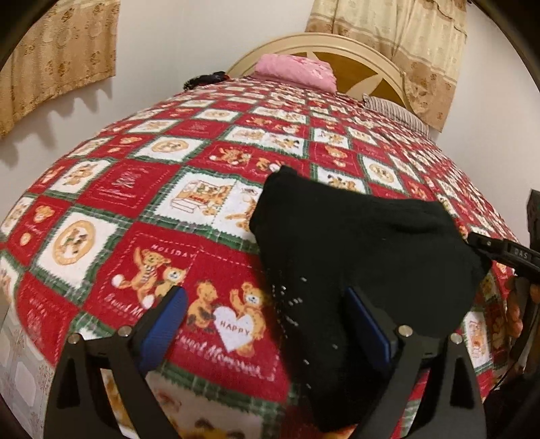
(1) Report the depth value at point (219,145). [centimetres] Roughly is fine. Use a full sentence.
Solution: The distance between the lens and point (219,145) is 28 centimetres.
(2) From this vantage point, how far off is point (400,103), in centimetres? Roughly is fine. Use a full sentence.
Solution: The depth of point (400,103) is 126 centimetres.
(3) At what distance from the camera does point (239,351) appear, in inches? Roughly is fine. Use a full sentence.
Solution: In this image, the depth of point (239,351) is roughly 4 inches.
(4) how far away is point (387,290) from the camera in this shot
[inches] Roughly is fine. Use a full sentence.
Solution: The distance from the camera to point (387,290) is 4 inches.
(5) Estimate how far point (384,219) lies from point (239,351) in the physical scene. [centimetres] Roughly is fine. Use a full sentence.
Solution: Point (239,351) and point (384,219) are 14 centimetres apart.
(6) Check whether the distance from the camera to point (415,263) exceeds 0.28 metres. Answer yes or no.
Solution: no
